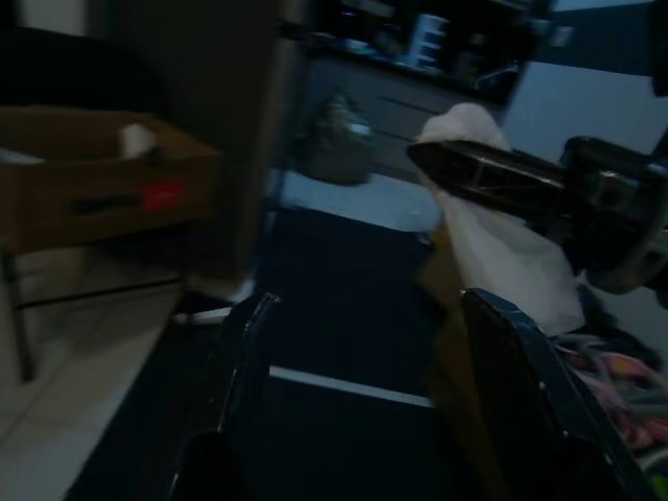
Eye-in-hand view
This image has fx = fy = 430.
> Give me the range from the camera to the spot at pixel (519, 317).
That's 8.9 centimeters.
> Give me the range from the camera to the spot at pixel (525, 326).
That's 8.5 centimeters.
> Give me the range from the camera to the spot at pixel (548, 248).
That's 18.9 centimeters.
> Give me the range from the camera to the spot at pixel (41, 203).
That's 79.5 centimeters.
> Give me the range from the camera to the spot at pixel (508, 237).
That's 19.3 centimeters.
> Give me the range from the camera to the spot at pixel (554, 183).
That's 17.9 centimeters.
